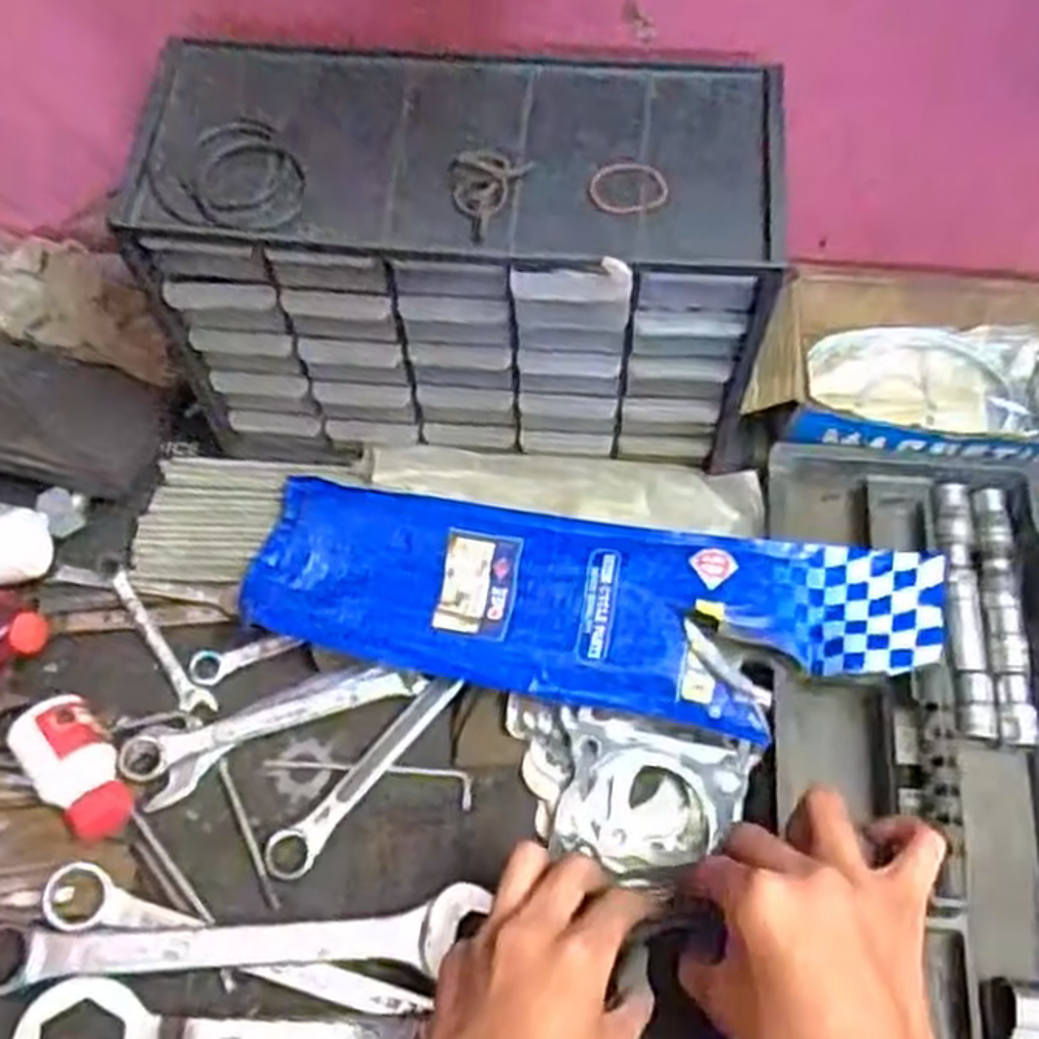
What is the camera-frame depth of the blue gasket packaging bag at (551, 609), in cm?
58.2
